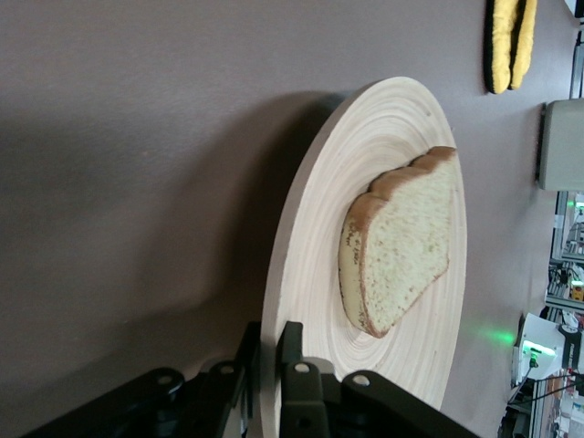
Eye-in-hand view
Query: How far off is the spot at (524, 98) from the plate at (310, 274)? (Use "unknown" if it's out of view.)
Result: 80 cm.
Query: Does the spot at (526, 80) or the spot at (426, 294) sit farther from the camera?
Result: The spot at (526, 80).
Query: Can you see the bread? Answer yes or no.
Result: Yes.
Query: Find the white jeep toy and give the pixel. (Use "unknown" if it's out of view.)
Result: unknown
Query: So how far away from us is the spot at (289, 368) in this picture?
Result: 12 cm.
